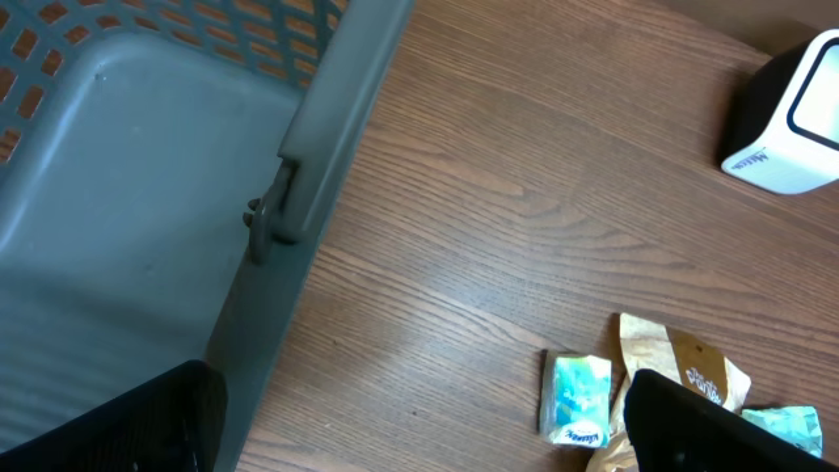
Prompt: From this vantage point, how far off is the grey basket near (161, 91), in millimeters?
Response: 348 mm

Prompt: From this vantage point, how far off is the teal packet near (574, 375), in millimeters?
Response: 354 mm

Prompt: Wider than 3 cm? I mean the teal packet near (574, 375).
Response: Yes

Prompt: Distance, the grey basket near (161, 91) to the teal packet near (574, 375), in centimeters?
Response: 41.6 cm

